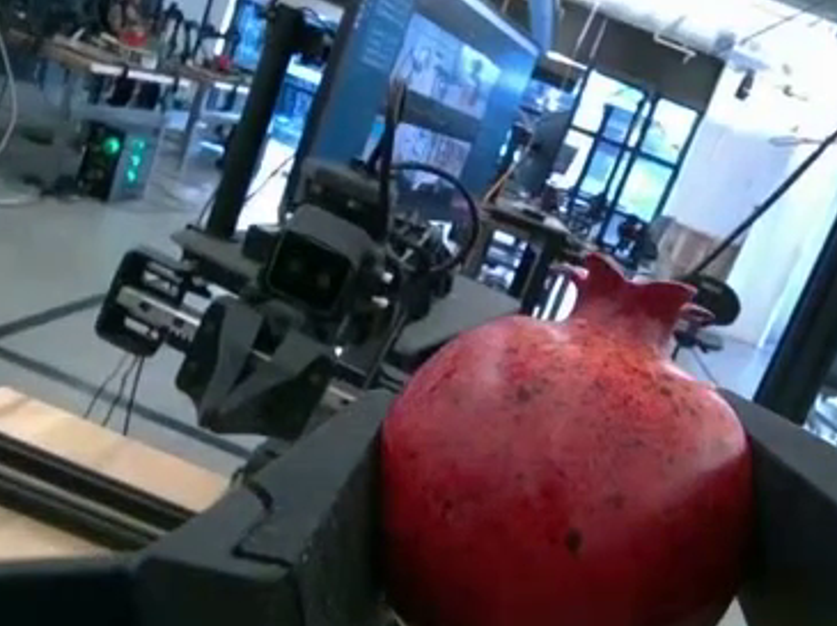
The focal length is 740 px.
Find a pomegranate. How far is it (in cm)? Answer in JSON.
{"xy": [565, 473], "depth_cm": 7.7}
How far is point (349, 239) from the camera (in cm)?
42.6
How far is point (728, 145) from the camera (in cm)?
540.0
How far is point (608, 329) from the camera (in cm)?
9.3
